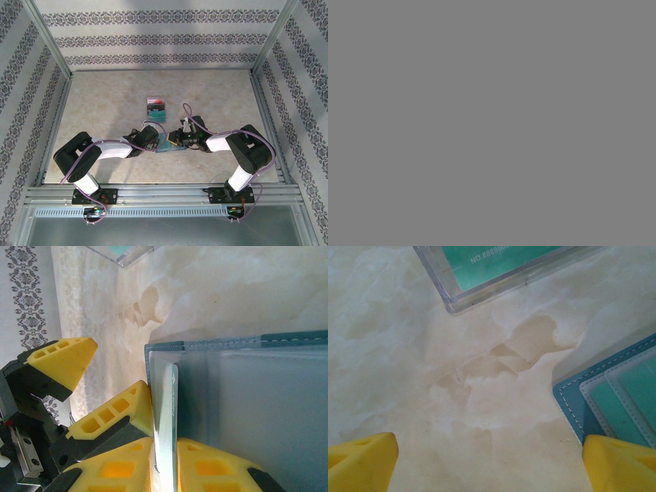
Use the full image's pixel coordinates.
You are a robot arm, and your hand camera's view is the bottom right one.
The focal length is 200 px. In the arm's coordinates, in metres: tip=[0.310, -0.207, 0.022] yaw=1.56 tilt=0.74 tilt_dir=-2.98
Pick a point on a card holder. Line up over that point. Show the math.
Card holder: pixel (574, 400)
Going straight down, the gripper lands at: (493, 442)
Offset right in the image ~ 0.040 m
Offset up in the image ~ 0.020 m
Image right, in the arm's axes = (cos(yaw), sin(yaw)) = (cos(1.56), sin(1.56)) = (0.011, 1.000)
Image up, in the arm's axes = (-sin(yaw), cos(yaw)) = (-1.000, 0.011)
Move = offset right * image right + offset up * image up = 0.040 * (0.011, 1.000) + 0.020 * (-1.000, 0.011) = (-0.020, 0.040) m
Target = tip + move = (0.310, -0.207) + (-0.020, 0.040) = (0.290, -0.167) m
Length of the move = sqrt((-0.020)**2 + 0.040**2) = 0.045 m
Lined up before moving (within 0.02 m)? 0.045 >= 0.02, so no
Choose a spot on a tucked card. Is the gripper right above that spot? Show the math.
Tucked card: pixel (630, 394)
Going straight down, the gripper lands at: (493, 442)
Offset right in the image ~ 0.064 m
Offset up in the image ~ 0.022 m
Image right, in the arm's axes = (cos(yaw), sin(yaw)) = (cos(1.56), sin(1.56)) = (0.011, 1.000)
Image up, in the arm's axes = (-sin(yaw), cos(yaw)) = (-1.000, 0.011)
Move = offset right * image right + offset up * image up = 0.064 * (0.011, 1.000) + 0.022 * (-1.000, 0.011) = (-0.021, 0.064) m
Target = tip + move = (0.310, -0.207) + (-0.021, 0.064) = (0.289, -0.143) m
Length of the move = sqrt((-0.021)**2 + 0.064**2) = 0.067 m
Lined up (within 0.02 m)? 0.067 >= 0.02, so no
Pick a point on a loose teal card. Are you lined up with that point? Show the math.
Loose teal card: pixel (497, 261)
Going straight down, the gripper lands at: (493, 442)
Offset right in the image ~ 0.005 m
Offset up in the image ~ 0.096 m
Image right, in the arm's axes = (cos(yaw), sin(yaw)) = (cos(1.56), sin(1.56)) = (0.011, 1.000)
Image up, in the arm's axes = (-sin(yaw), cos(yaw)) = (-1.000, 0.011)
Move = offset right * image right + offset up * image up = 0.005 * (0.011, 1.000) + 0.096 * (-1.000, 0.011) = (-0.096, 0.006) m
Target = tip + move = (0.310, -0.207) + (-0.096, 0.006) = (0.214, -0.201) m
Length of the move = sqrt((-0.096)**2 + 0.006**2) = 0.096 m
Lined up (within 0.02 m)? 0.096 >= 0.02, so no
